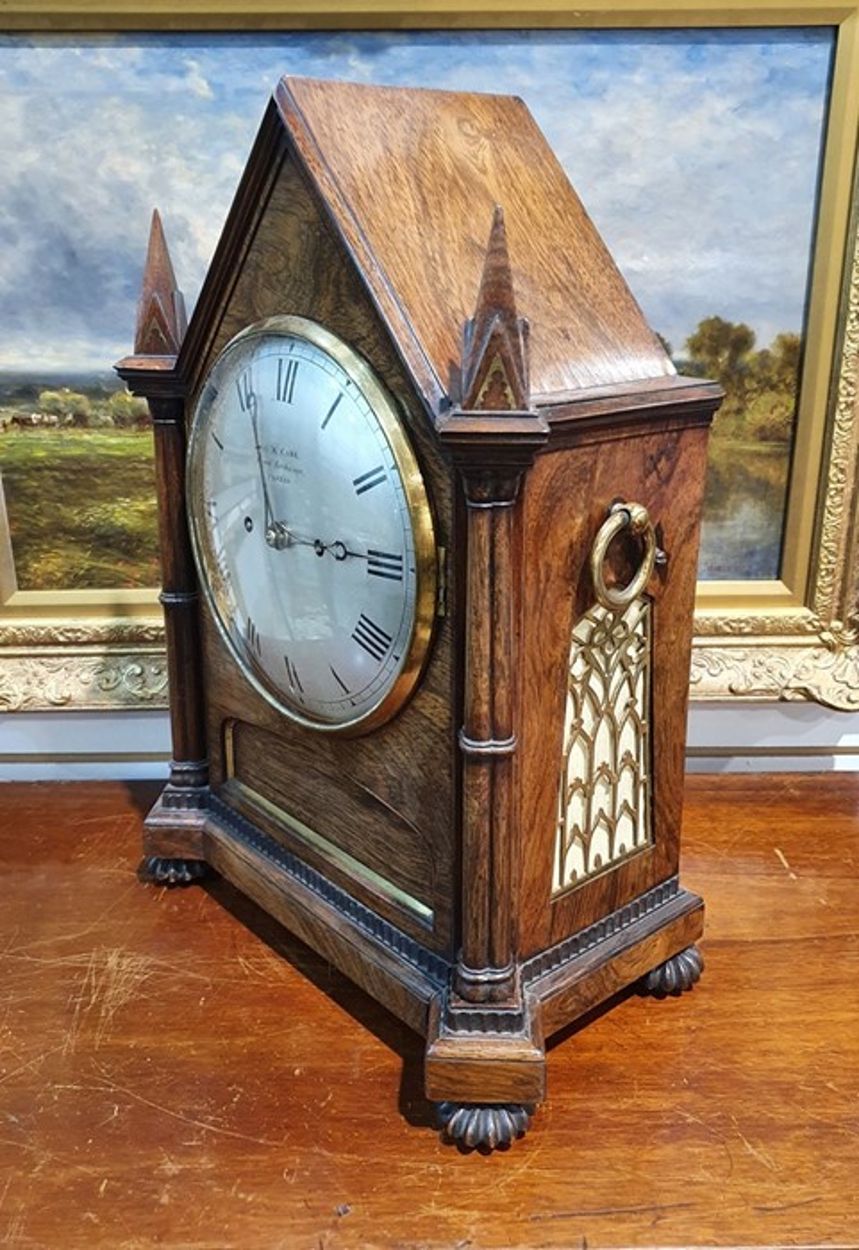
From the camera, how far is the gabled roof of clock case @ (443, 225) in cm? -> 71.1 centimetres.
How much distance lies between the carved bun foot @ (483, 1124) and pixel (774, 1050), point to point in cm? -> 14.4 centimetres.
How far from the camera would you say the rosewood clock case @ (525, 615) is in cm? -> 68.9 centimetres.
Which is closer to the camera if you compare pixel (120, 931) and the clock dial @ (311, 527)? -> The clock dial @ (311, 527).
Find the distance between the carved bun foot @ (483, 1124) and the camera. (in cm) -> 70.3 centimetres.
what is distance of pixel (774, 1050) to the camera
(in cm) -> 75.8 centimetres.
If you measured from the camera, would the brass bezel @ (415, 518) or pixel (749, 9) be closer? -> The brass bezel @ (415, 518).
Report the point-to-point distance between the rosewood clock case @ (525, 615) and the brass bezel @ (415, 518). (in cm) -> 6.0 centimetres.
